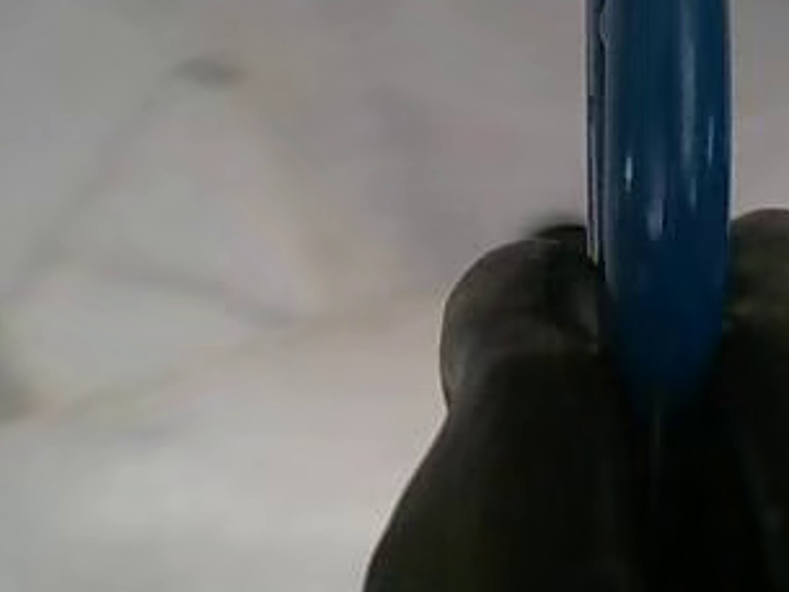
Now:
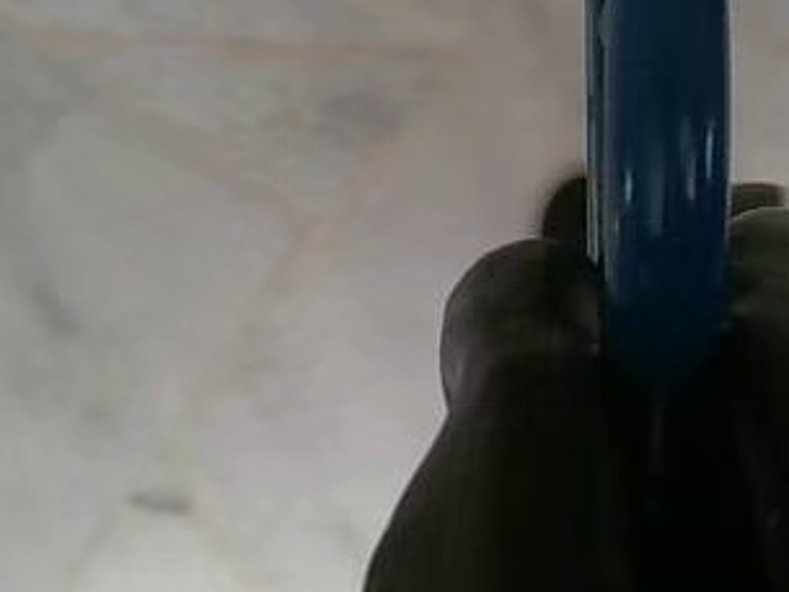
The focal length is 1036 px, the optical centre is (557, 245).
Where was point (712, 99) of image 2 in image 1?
on the gripper
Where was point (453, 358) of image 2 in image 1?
on the gripper
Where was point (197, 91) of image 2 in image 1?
out of view
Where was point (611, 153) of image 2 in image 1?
on the gripper
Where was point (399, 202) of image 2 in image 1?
out of view
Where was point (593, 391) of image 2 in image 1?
on the gripper
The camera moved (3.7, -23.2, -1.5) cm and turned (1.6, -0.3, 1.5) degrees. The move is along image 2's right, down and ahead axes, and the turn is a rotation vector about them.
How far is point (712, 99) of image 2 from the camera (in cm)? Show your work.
Match in image 1: it moves with the camera, so can't triangulate
Depth ~ 7.5 cm
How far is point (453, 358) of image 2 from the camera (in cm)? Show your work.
Match in image 1: it moves with the camera, so can't triangulate
Depth ~ 8.3 cm
